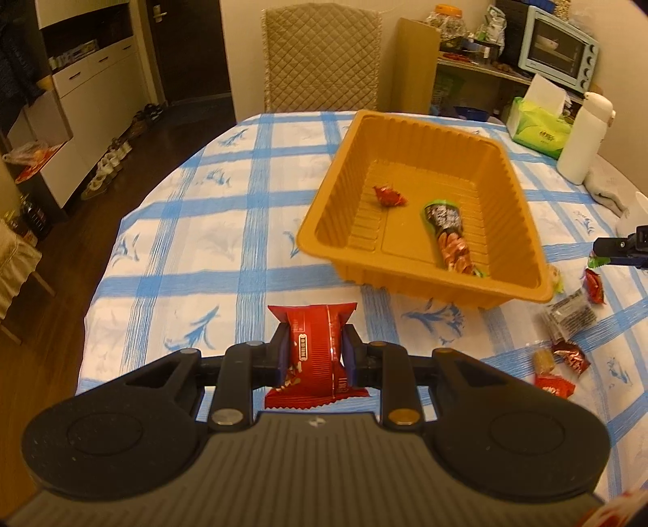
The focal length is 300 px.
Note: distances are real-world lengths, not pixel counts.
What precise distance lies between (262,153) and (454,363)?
0.416 m

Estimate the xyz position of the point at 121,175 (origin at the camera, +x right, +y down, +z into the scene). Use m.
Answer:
(-1.379, -0.570, 1.761)

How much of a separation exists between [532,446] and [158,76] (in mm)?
3330

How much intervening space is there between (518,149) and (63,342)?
1727 mm

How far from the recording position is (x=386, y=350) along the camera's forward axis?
0.097 metres

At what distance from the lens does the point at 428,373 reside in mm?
87

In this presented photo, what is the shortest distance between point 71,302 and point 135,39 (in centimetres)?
235.8

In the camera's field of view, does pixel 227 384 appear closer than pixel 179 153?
Yes

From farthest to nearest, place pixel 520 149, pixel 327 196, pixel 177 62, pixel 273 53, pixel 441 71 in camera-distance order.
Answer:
pixel 177 62, pixel 441 71, pixel 273 53, pixel 520 149, pixel 327 196

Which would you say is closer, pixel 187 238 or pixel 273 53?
pixel 187 238

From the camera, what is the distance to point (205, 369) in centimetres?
8.9

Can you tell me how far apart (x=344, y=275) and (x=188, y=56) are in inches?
117.69

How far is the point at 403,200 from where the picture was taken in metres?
0.348

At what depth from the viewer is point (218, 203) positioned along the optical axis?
1.167ft

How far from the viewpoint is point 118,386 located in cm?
6.2

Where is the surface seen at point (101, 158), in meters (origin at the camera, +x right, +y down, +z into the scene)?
(-1.629, -0.738, 1.768)

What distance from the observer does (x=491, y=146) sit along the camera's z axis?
34.8 cm

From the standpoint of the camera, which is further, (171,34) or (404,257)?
(171,34)

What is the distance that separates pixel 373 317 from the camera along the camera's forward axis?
25.6cm

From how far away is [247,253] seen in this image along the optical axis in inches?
12.02

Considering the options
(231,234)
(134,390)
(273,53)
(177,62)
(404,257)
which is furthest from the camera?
(177,62)

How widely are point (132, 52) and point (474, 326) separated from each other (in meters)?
3.060

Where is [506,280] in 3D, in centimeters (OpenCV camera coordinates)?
(18.2, 2.3, 25.0)
